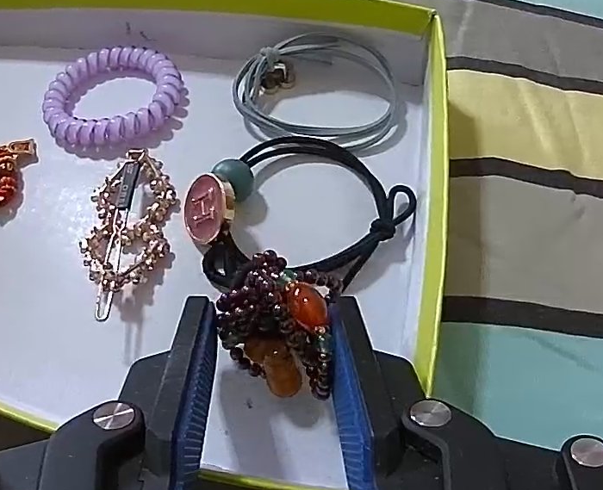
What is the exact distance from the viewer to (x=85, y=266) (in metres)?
0.152

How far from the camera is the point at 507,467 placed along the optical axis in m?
0.075

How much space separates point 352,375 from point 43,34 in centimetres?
19.7

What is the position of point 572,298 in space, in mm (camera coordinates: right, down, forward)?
(82, 18, 146)

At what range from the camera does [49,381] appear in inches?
5.26

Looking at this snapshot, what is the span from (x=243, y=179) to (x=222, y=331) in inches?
2.04

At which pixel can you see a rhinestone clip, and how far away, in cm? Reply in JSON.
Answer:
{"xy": [127, 227], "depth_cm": 15.8}

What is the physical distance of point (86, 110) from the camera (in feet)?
0.602

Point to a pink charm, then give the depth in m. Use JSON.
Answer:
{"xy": [219, 207], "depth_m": 0.148}

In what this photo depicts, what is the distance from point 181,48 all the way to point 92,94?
1.55 inches

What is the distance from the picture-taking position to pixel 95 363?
0.449 feet

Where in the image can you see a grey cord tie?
(314, 95)

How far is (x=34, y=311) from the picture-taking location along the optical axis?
14.4 centimetres

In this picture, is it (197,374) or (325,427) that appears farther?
(325,427)

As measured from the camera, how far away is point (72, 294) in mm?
147

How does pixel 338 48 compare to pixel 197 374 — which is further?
pixel 338 48

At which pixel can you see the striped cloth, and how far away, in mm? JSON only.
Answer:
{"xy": [571, 155], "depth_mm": 173}

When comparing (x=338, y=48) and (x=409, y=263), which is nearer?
(x=409, y=263)

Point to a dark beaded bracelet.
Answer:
[279,337]

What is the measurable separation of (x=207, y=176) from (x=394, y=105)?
0.072 m

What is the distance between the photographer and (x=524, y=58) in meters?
0.198

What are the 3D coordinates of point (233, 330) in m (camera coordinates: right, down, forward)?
(-0.016, 0.020, 0.123)
